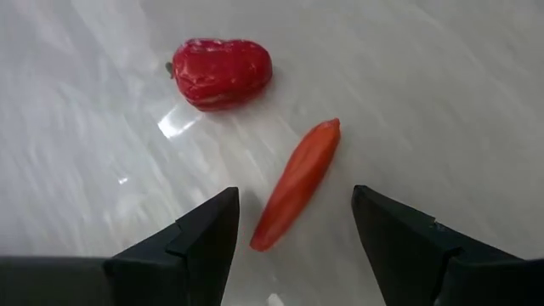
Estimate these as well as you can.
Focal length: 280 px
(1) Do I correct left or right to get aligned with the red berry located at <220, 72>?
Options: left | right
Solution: left
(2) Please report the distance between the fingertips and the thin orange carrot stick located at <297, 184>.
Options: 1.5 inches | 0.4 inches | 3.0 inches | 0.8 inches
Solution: 0.4 inches
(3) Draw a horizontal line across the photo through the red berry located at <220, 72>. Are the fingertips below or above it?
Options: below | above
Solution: below
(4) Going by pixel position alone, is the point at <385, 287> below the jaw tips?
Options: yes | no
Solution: yes
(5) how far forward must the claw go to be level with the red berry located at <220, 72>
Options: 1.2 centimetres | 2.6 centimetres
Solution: 1.2 centimetres
